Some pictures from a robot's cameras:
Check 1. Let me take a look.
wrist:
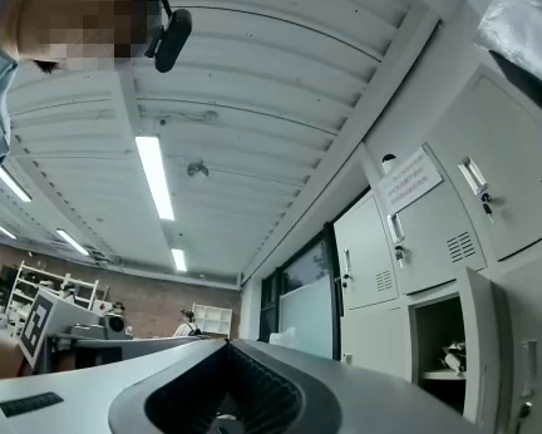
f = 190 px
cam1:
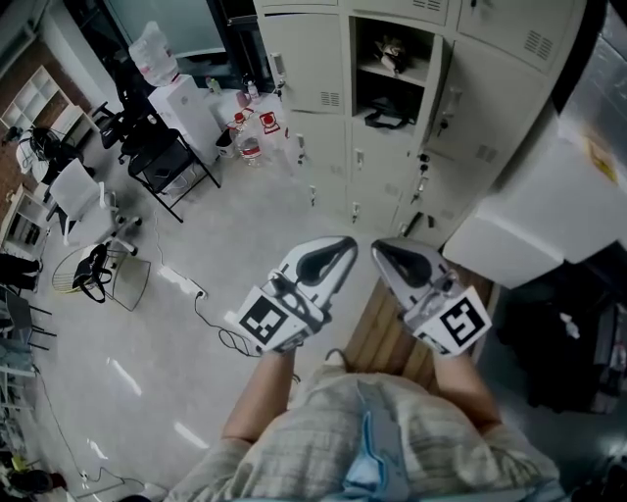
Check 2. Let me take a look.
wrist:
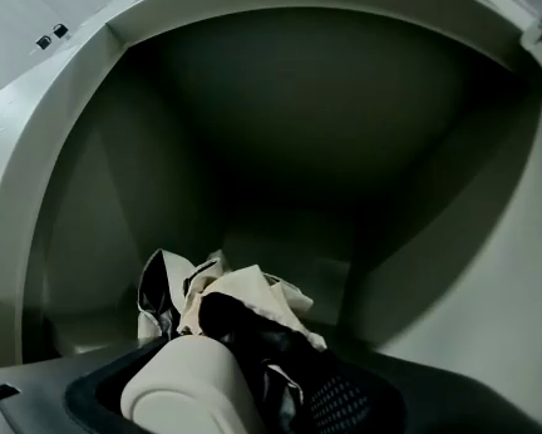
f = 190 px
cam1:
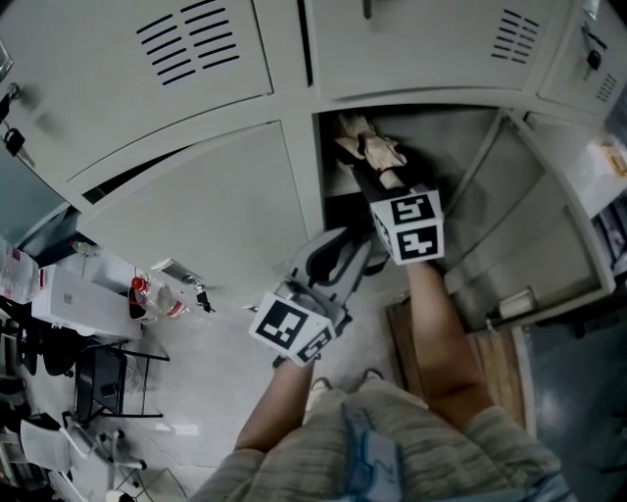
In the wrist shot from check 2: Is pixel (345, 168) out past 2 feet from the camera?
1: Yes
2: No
2: No
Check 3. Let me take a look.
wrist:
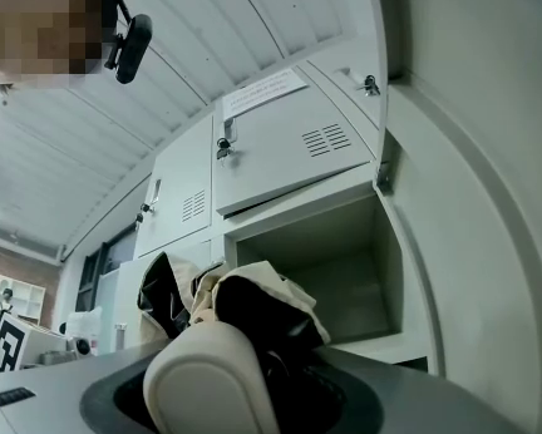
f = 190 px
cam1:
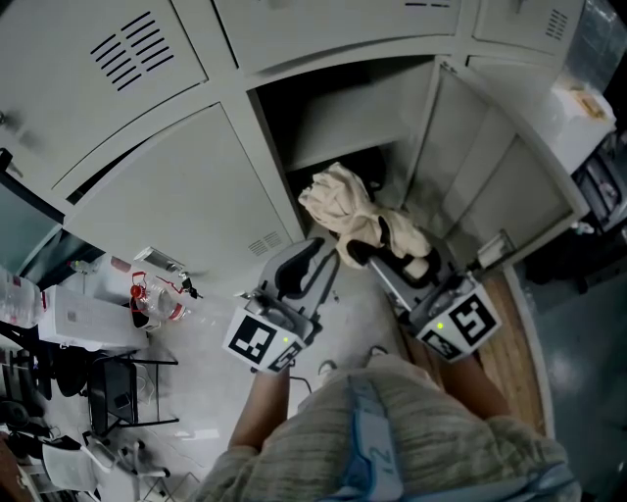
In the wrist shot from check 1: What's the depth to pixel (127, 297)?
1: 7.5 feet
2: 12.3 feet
2: 12.3 feet
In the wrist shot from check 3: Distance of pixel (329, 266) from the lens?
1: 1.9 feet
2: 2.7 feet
1: 1.9 feet
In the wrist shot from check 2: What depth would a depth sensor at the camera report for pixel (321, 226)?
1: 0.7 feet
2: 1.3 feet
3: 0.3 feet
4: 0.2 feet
2: 1.3 feet
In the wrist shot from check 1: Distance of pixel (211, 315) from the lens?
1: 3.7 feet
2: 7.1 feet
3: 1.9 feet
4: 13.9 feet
4: 13.9 feet
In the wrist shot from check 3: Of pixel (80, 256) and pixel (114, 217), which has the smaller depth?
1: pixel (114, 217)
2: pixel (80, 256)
1: pixel (114, 217)
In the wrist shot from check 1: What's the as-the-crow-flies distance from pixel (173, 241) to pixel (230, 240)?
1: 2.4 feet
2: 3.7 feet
2: 3.7 feet
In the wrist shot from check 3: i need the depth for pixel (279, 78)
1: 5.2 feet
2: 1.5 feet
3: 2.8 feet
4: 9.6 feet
2: 1.5 feet
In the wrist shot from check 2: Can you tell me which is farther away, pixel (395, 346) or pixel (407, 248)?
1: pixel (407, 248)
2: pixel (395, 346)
1: pixel (407, 248)
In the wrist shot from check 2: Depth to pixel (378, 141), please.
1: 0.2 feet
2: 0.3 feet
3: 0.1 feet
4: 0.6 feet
4: 0.6 feet
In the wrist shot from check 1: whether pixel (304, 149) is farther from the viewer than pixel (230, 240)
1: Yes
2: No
2: No
